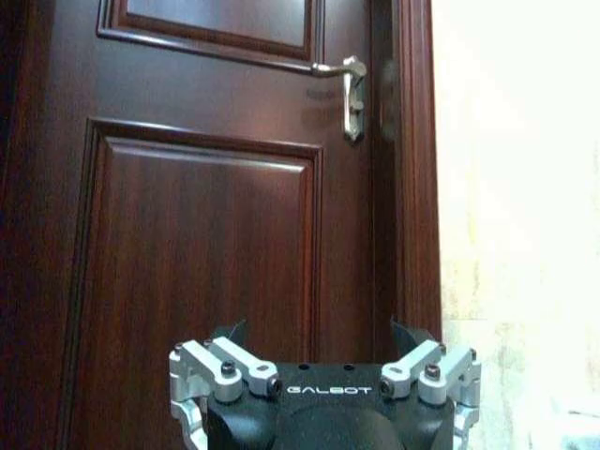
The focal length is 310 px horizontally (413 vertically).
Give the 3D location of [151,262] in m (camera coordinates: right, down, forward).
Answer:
(-0.285, 0.046, 0.566)

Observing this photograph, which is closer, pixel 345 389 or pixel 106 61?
pixel 345 389

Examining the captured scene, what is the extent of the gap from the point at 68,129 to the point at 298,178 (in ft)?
1.410

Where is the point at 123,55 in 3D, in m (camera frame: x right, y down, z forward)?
(-0.352, -0.251, 0.590)

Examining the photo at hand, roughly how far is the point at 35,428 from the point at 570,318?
3.242 feet

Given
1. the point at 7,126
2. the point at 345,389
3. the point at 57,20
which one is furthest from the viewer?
the point at 57,20

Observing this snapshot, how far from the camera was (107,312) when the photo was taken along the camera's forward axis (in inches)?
21.35

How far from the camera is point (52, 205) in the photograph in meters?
0.538

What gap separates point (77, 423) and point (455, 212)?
28.79 inches

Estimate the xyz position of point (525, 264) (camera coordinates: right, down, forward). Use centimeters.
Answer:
(43.7, 5.4, 60.8)

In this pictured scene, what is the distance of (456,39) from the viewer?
636 millimetres

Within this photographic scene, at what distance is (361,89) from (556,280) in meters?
0.496

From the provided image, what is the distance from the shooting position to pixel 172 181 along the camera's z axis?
58.7 centimetres

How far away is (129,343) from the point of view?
0.546m

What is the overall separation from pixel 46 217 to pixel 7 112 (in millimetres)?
146

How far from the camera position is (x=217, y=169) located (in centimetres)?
60.7

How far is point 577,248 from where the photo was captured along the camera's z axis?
63.8cm

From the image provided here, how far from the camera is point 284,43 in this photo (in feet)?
2.176

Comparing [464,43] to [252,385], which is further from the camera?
[464,43]

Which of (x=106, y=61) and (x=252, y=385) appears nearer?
(x=252, y=385)

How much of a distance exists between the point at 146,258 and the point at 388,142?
491 millimetres

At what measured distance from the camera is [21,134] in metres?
0.538

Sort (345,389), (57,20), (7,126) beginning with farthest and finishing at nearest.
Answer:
1. (57,20)
2. (7,126)
3. (345,389)
